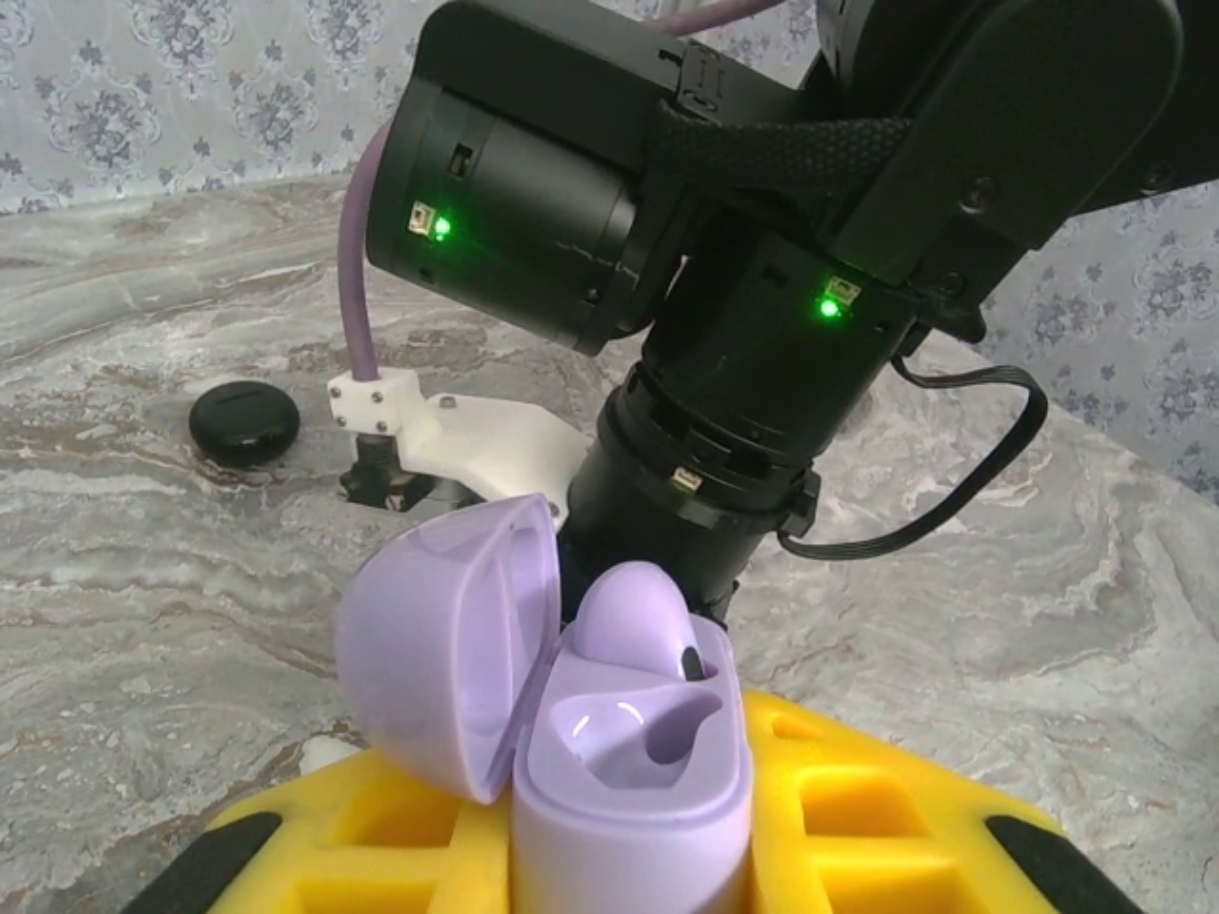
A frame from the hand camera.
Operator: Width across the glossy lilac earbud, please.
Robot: 12 mm
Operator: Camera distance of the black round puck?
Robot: 355 mm
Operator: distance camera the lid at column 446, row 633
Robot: 56 mm
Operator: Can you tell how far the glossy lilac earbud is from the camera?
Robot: 78 mm
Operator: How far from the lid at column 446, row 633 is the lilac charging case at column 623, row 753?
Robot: 24 mm
